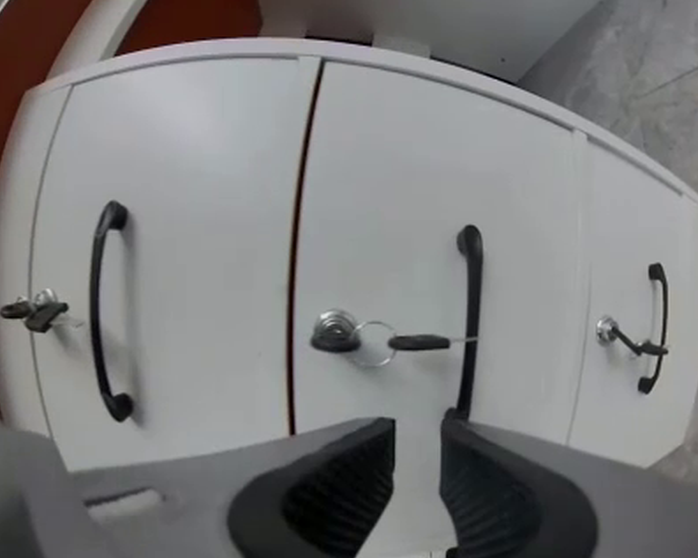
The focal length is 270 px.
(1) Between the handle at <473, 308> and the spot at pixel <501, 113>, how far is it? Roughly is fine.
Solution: 13 centimetres
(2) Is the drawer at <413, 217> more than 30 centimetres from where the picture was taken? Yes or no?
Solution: no
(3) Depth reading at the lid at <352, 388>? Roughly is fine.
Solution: no lid in view
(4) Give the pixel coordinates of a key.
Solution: <409, 344>
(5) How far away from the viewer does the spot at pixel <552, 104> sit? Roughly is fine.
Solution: 13 centimetres
